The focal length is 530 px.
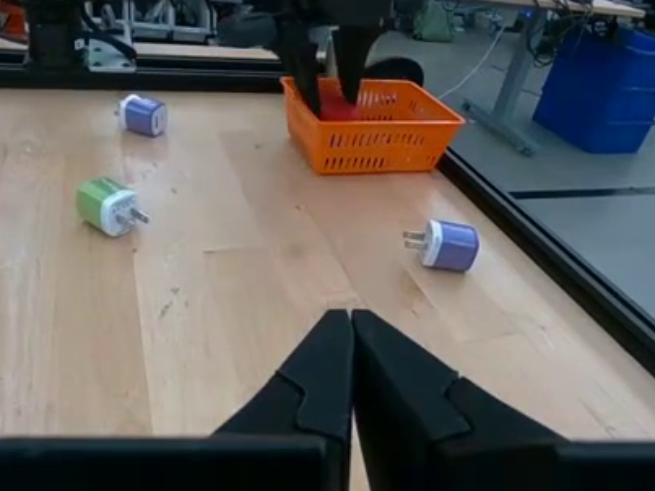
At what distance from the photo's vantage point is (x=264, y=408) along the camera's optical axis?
6.4 cm

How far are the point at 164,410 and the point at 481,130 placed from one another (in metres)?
2.982

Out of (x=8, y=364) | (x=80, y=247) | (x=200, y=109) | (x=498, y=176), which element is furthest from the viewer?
(x=498, y=176)

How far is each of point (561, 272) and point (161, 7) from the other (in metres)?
3.030

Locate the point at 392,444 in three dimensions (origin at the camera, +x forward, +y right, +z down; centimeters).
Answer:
(7.4, 0.9, 2.8)

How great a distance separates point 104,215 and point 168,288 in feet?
0.234

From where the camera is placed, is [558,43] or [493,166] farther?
[558,43]

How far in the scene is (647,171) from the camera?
2857 millimetres

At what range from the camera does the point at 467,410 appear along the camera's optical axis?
2.57 inches

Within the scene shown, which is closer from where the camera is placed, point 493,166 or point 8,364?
point 8,364

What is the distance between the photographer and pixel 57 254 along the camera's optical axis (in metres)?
0.336

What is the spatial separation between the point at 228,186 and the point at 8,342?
218 mm

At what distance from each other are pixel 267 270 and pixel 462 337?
0.440ft

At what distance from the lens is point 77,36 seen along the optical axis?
54.5 cm

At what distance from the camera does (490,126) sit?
2.988m

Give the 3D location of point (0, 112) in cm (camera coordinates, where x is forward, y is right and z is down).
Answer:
(48.6, -31.6, -12.8)

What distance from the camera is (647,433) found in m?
0.298

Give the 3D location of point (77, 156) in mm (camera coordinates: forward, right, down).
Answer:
(442, -217, -77)

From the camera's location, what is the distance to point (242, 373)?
0.283m

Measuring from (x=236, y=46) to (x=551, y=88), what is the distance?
3043mm

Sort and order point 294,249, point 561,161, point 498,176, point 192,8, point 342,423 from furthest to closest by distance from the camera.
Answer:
point 192,8 > point 561,161 > point 498,176 > point 294,249 > point 342,423

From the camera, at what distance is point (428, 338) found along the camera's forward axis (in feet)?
1.088

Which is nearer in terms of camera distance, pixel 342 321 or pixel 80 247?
pixel 342 321
